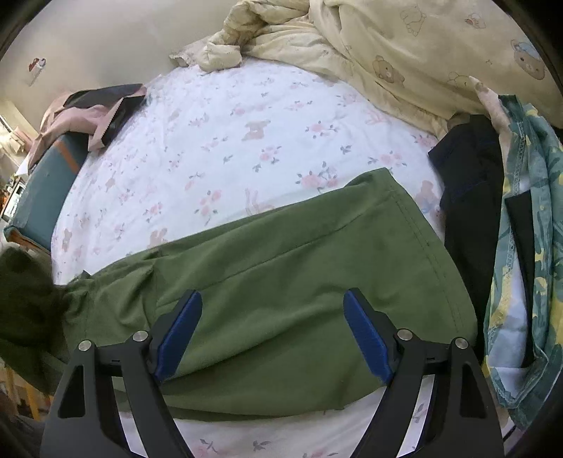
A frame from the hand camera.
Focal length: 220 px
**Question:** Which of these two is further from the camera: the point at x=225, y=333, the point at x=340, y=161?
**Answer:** the point at x=340, y=161

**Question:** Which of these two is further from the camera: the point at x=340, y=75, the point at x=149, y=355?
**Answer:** the point at x=340, y=75

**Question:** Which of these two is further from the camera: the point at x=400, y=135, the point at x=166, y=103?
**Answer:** the point at x=166, y=103

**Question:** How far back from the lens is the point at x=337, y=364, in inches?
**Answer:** about 6.4 inches

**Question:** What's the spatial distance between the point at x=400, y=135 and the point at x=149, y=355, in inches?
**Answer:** about 14.7 inches

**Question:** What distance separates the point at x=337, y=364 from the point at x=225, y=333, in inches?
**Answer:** about 4.6 inches

